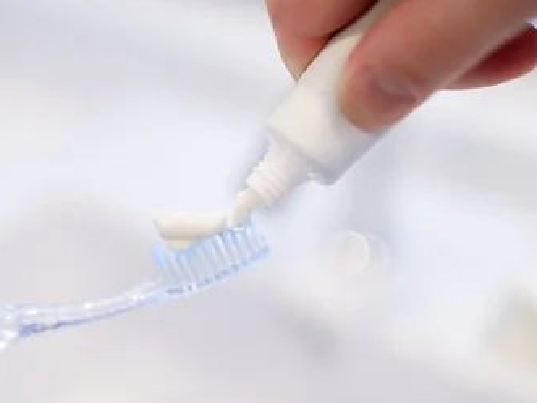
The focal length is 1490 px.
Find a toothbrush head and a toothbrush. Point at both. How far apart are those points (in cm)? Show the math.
Toothbrush head: at (209, 259), depth ≈ 39.8 cm
Toothbrush: at (59, 316), depth ≈ 40.7 cm
Gap in the image plane ≈ 4.4 cm
Depth gap = 40.7 − 39.8 = 0.9 cm
Straight-line distance = √(gap in the image plane² + depth gap²) = √(4.4² + 0.9²) = 4.5 cm
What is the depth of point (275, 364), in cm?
53.4
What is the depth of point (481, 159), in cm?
52.3
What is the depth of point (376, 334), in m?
0.491
